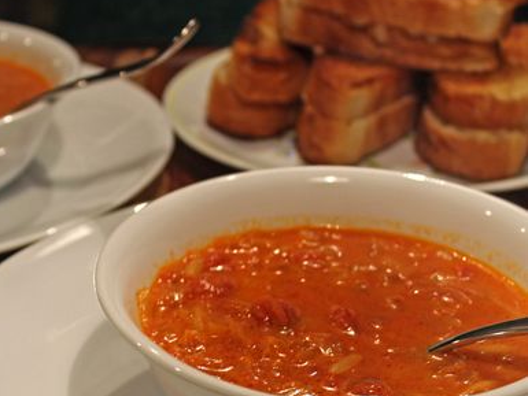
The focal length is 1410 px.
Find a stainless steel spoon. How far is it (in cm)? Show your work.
Location: (121, 69)
Opposite edges: (11, 111), (198, 30)
Span in the image = √((198 − 11)² + (111 − 30)²) = 204 px
Actual span ≈ 9.8 cm
Depth = focal length × actual span / span in the image = 1410 × 9.8 / 204 = 67.7 cm
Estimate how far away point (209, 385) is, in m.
0.462
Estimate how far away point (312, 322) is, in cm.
51.1
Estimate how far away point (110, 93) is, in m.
0.741
